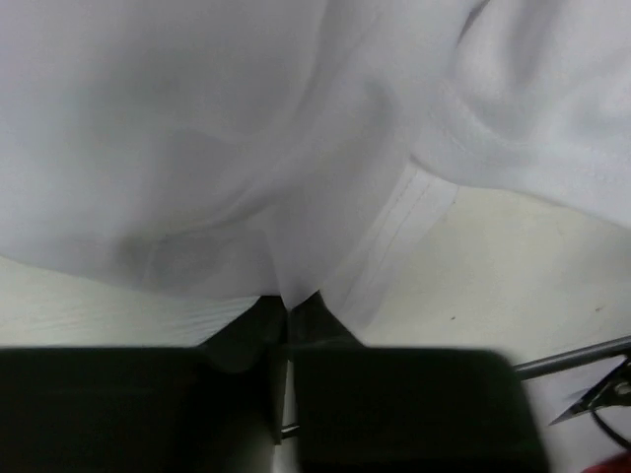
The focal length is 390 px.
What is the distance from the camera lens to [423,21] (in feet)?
0.336

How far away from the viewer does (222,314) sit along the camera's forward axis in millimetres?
154

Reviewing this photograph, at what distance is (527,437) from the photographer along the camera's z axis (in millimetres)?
30

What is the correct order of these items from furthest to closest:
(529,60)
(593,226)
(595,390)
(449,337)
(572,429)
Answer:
1. (572,429)
2. (595,390)
3. (449,337)
4. (593,226)
5. (529,60)

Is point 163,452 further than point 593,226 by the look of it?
No

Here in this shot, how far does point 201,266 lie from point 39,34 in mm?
78

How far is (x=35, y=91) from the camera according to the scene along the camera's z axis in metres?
0.091

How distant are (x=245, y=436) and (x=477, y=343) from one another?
192 mm

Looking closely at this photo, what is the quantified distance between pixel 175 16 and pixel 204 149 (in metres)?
0.034

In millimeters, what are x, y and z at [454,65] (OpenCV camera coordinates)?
(42, -51, 111)

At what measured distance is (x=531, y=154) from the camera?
137 millimetres

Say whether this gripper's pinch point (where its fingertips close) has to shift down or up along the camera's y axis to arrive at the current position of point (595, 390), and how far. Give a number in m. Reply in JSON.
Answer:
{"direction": "down", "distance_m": 0.104}

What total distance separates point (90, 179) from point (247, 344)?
66 millimetres

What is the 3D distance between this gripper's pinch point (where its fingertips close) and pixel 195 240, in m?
0.041

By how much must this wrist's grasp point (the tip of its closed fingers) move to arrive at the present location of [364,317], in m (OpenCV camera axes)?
(0.031, 0.019, 0.027)

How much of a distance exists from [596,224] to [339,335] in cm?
16.0

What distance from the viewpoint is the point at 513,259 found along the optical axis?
0.178 m

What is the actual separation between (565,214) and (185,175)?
15.9 cm

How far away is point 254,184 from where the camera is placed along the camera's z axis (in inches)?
4.81

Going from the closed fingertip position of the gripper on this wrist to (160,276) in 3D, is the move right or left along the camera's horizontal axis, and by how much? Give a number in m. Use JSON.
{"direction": "left", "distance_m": 0.046}

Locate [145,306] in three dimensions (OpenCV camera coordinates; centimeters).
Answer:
(-5.9, 2.4, 13.9)

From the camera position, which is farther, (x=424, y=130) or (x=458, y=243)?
(x=458, y=243)

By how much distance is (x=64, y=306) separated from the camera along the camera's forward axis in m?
0.128

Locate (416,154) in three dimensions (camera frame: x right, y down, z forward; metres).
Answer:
(0.036, -0.029, 0.128)

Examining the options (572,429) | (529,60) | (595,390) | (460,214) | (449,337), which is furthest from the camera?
(572,429)

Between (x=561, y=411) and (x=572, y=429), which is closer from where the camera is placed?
(x=561, y=411)

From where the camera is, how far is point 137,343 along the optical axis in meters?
0.150
